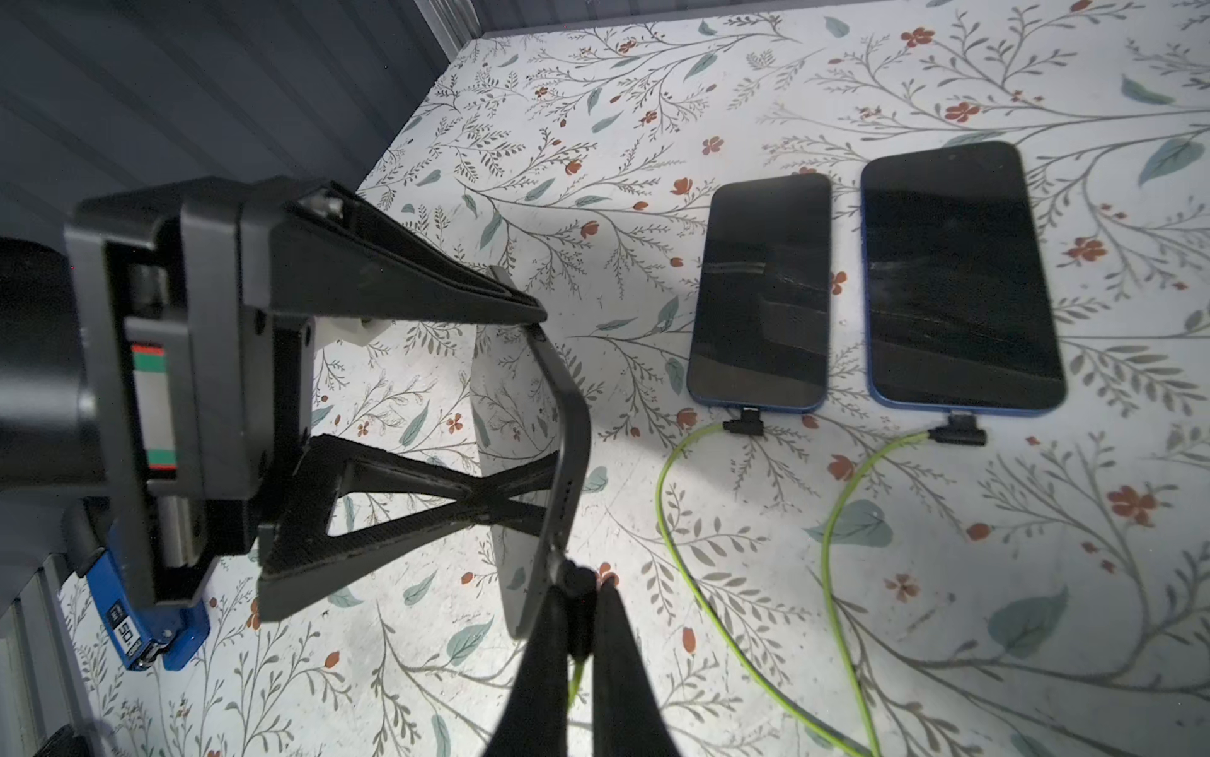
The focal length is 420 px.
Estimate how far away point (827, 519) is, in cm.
19.7
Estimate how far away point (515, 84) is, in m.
0.470
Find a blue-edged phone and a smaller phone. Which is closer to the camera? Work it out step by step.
Blue-edged phone: pixel (964, 342), depth ≈ 20.0 cm
Smaller phone: pixel (762, 322), depth ≈ 24.2 cm
Depths: 20.0 < 24.2
Answer: blue-edged phone
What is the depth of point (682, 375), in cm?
25.4
